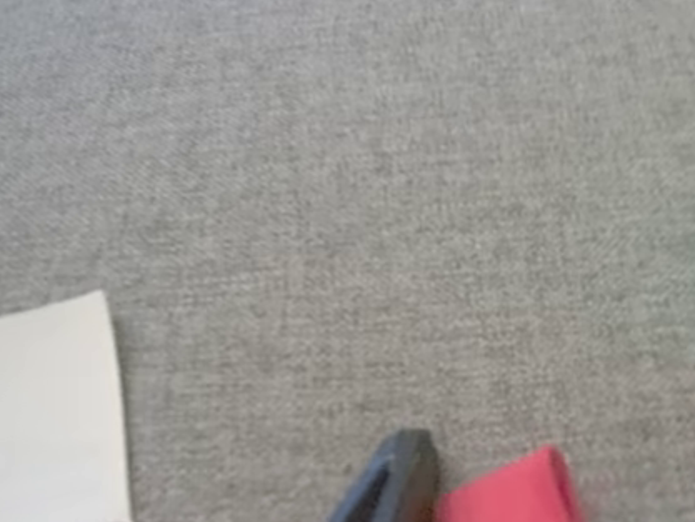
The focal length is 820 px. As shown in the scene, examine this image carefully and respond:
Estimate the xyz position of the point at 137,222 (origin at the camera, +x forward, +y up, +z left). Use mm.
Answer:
(134, 5, 29)

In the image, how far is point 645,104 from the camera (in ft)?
0.416

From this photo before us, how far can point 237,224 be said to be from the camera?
129 mm

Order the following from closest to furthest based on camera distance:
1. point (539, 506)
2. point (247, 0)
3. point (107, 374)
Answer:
1. point (539, 506)
2. point (107, 374)
3. point (247, 0)

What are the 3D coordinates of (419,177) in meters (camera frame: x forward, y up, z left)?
(0.127, 0.012, -0.011)

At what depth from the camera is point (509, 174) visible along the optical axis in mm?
124

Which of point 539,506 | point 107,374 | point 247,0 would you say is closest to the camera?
point 539,506

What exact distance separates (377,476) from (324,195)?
4.9cm

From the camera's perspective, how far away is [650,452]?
3.65 inches

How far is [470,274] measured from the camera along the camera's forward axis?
0.377ft

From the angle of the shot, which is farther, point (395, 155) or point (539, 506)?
point (395, 155)

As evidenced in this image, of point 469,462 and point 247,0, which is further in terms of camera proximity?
point 247,0

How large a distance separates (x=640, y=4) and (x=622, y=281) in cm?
6.0

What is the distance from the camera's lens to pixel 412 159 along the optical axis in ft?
0.428

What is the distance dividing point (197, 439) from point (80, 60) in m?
0.081

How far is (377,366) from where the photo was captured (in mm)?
109

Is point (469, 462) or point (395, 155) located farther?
point (395, 155)

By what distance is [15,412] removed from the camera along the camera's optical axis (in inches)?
4.63

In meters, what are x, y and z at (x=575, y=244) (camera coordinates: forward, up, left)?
(0.114, 0.003, -0.032)

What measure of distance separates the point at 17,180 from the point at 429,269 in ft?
0.222

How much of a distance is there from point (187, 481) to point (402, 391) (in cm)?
2.8

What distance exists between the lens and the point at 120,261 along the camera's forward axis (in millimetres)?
130

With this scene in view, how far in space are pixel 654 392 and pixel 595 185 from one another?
0.115 feet
